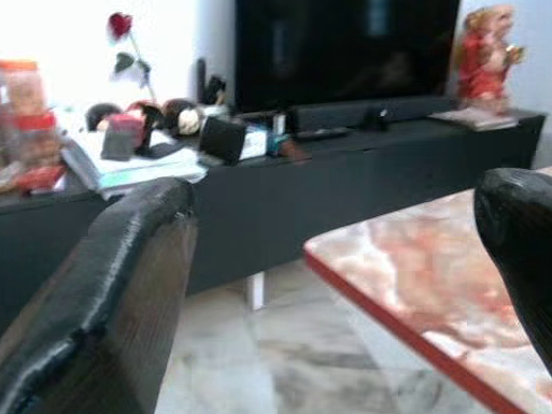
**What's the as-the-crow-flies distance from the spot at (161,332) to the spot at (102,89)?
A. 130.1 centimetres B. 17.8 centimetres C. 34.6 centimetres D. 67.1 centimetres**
A. 130.1 centimetres

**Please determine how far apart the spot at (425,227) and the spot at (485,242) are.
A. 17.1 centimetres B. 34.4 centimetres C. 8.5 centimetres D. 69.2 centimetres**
B. 34.4 centimetres

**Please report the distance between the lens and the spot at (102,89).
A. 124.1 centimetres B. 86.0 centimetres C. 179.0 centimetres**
A. 124.1 centimetres

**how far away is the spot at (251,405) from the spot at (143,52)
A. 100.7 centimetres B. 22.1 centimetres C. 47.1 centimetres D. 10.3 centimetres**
A. 100.7 centimetres

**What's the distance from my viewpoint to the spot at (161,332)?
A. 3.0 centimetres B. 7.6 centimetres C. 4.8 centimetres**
B. 7.6 centimetres

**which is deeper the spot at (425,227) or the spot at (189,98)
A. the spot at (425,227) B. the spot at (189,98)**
B. the spot at (189,98)

